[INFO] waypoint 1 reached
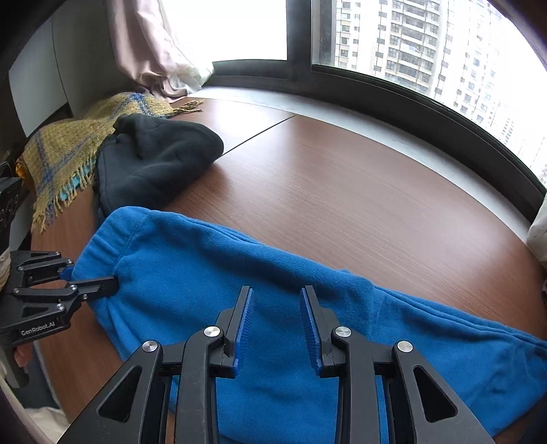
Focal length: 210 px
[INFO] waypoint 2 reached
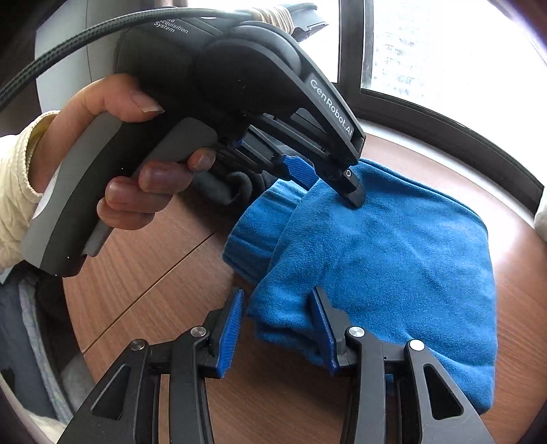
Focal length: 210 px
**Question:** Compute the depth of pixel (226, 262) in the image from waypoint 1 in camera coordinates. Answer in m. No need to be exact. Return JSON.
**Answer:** {"result_m": 0.14}

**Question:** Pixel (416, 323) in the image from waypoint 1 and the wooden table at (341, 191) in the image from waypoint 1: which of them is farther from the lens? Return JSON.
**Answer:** {"result": "wooden table at (341, 191) in the image from waypoint 1"}

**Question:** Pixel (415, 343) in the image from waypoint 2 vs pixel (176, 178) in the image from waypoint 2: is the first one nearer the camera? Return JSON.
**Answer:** {"result": true}

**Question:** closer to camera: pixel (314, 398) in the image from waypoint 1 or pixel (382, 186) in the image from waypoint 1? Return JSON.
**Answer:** {"result": "pixel (314, 398) in the image from waypoint 1"}

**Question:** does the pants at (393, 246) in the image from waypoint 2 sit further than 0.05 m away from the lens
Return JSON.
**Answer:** {"result": true}

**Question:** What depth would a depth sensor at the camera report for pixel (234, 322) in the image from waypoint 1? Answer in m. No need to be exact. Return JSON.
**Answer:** {"result_m": 0.08}

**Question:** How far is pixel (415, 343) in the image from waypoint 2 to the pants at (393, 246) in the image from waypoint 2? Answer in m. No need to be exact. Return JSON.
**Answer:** {"result_m": 0.07}

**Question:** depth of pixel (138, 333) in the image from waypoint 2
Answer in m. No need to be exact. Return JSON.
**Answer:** {"result_m": 0.14}

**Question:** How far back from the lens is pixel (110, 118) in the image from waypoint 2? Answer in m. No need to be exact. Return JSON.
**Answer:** {"result_m": 0.06}

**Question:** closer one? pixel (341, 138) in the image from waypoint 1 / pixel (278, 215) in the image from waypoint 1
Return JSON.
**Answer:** {"result": "pixel (278, 215) in the image from waypoint 1"}

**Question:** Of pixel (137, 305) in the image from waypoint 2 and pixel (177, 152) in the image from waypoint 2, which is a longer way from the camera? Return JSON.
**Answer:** {"result": "pixel (137, 305) in the image from waypoint 2"}

